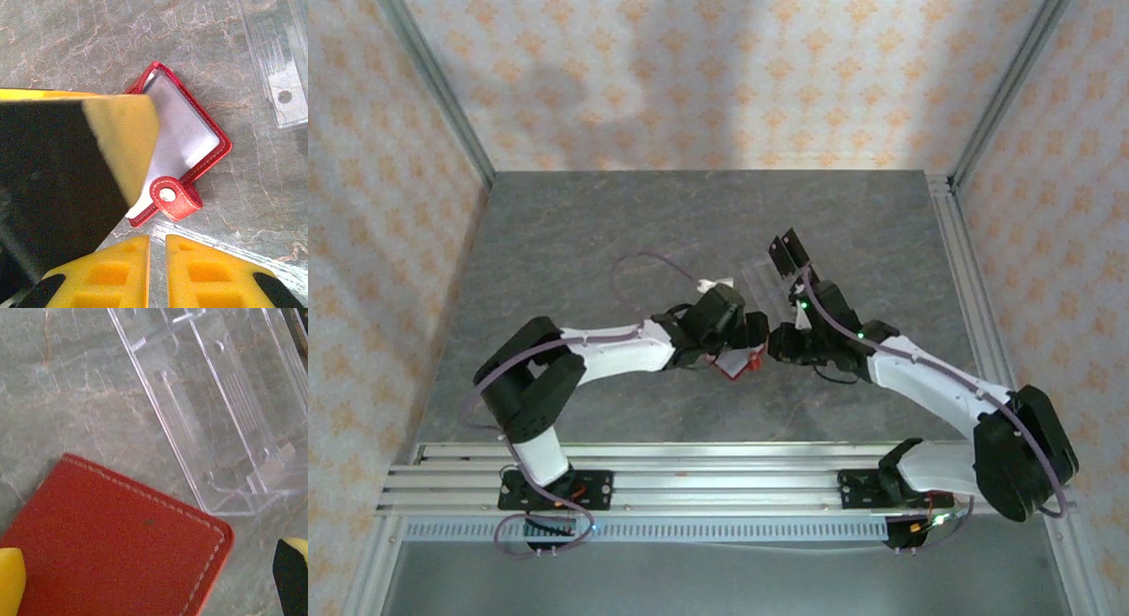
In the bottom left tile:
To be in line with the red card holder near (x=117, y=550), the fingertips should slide 9 millimetres left.
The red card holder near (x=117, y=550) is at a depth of 96 millimetres.
